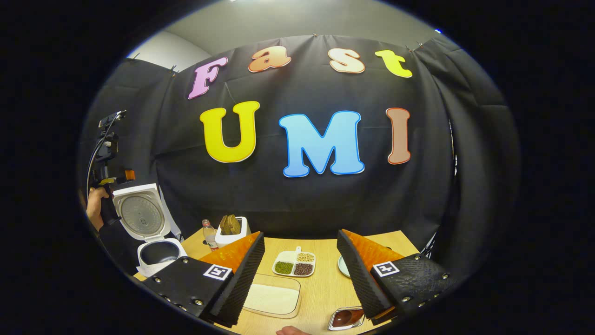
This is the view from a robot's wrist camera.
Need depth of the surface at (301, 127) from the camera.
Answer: approx. 61.9 centimeters
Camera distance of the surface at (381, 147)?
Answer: approx. 60.0 centimeters
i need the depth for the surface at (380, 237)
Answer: approx. 57.1 centimeters
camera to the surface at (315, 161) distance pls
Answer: approx. 63.4 centimeters
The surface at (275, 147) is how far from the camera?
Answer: approx. 63.8 centimeters
